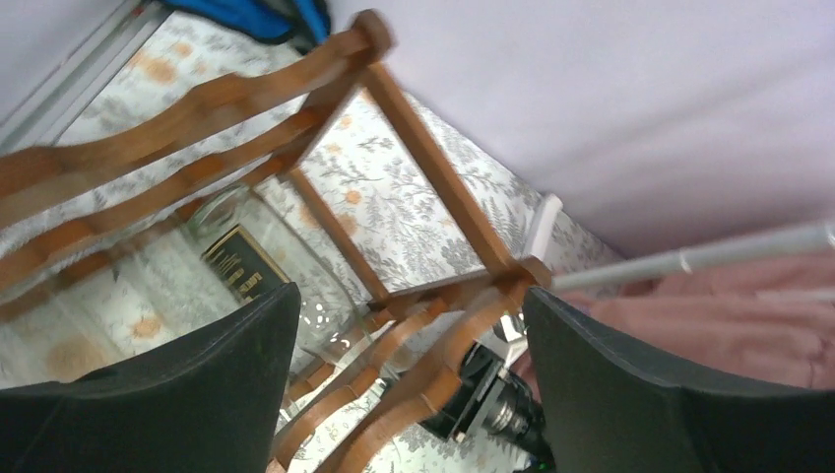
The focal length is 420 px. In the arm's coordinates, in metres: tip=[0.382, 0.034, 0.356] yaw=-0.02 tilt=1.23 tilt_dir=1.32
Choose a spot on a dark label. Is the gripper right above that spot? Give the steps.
Dark label: at (235, 256)
Spot straight below the gripper: (232, 341)
Offset right in the picture ≈ -0.014 m
Offset up in the picture ≈ 0.075 m
Picture right, in the arm's axes = (cos(yaw), sin(yaw)) = (cos(-0.02), sin(-0.02)) = (1.000, -0.020)
Picture up, in the arm's axes = (-sin(yaw), cos(yaw)) = (0.020, 1.000)
Move = offset right × picture right + offset up × picture up = -0.014 × (1.000, -0.020) + 0.075 × (0.020, 1.000) = (-0.013, 0.075) m
Goal = tip + move = (0.382, 0.034) + (-0.013, 0.075) = (0.369, 0.109) m
Distance to move = √((-0.013)² + 0.075²) = 0.076 m
Lined up (within 0.02 m)? 0.076 ≥ 0.02, so no
